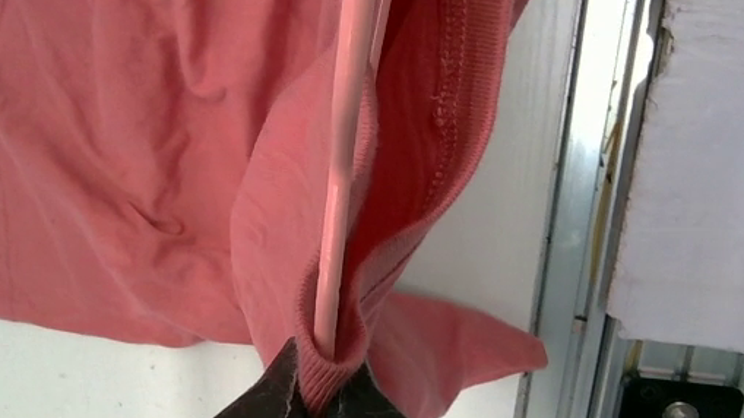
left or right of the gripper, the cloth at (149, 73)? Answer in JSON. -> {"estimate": "left"}
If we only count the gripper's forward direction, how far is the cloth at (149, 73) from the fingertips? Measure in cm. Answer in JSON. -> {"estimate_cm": 23.3}
